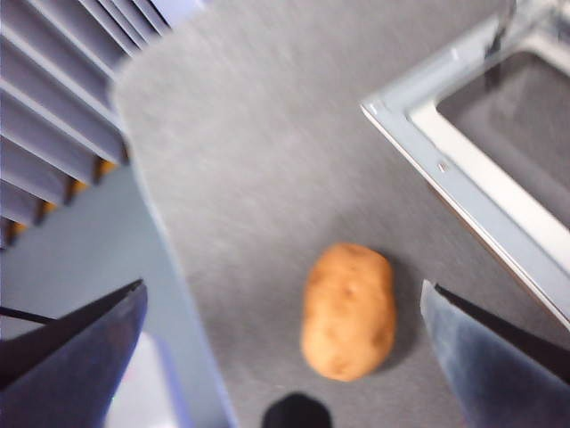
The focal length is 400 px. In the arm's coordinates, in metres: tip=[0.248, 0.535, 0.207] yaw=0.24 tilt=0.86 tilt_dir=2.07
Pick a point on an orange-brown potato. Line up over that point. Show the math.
Orange-brown potato: pixel (349, 309)
Spot straight below the gripper: (353, 346)
Gap right in the image ≈ -0.001 m
Gap up in the image ≈ 0.022 m
Image right, in the arm's axes = (cos(yaw), sin(yaw)) = (cos(0.24), sin(0.24)) = (0.971, 0.238)
Image up, in the arm's axes = (-sin(yaw), cos(yaw)) = (-0.238, 0.971)
Move = gap right × image right + gap up × image up = -0.001 × (0.971, 0.238) + 0.022 × (-0.238, 0.971) = (-0.006, 0.021) m
Target = tip + move = (0.248, 0.535) + (-0.006, 0.021) = (0.242, 0.556) m
Distance to move = √((-0.006)² + 0.021²) = 0.022 m
Already lined up (within 0.02 m)? 0.022 ≥ 0.02, so no
